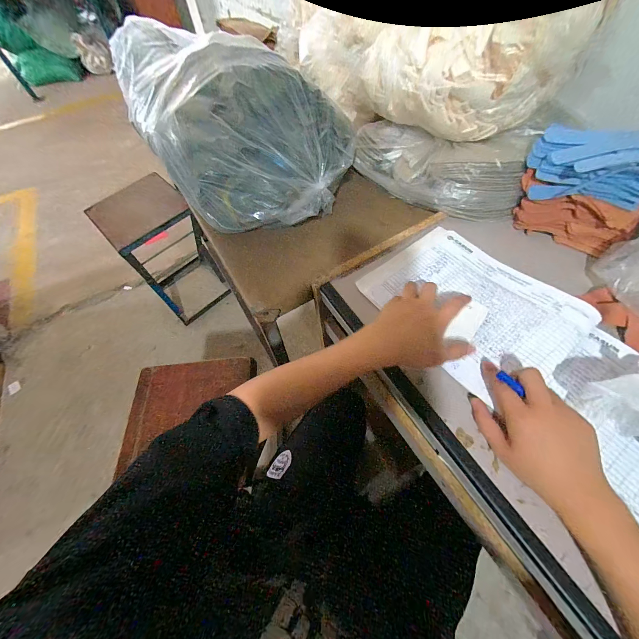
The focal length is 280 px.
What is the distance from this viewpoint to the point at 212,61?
1.667 ft

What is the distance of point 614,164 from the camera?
391 millimetres

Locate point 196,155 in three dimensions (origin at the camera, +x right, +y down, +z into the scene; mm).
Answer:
(-211, -282, 482)

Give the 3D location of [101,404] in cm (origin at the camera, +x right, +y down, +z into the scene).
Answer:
(-93.9, 36.5, 120.4)

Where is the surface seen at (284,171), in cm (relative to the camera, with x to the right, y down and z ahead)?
(-6.0, -25.3, 47.9)

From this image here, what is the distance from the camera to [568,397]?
0.36 m

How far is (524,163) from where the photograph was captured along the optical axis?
0.47 m

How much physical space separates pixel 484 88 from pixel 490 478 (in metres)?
0.56

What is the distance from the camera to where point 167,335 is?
1.33 meters

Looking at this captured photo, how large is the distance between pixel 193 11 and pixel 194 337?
2259 mm

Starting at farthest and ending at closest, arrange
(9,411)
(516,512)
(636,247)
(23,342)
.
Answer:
(23,342) → (9,411) → (636,247) → (516,512)

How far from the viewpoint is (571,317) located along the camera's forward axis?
387 millimetres

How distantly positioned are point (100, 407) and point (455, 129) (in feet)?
5.06

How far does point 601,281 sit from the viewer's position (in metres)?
0.42

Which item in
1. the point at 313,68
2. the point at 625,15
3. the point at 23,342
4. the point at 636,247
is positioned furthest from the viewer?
the point at 23,342

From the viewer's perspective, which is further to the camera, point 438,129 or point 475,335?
point 438,129

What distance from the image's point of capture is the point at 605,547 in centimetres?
25.6

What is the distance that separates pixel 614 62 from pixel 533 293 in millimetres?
440

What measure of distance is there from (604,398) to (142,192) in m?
1.46

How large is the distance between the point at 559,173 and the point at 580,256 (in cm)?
15.8

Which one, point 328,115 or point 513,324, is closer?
point 513,324

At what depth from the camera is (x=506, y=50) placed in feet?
1.28

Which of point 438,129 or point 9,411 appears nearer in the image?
point 438,129
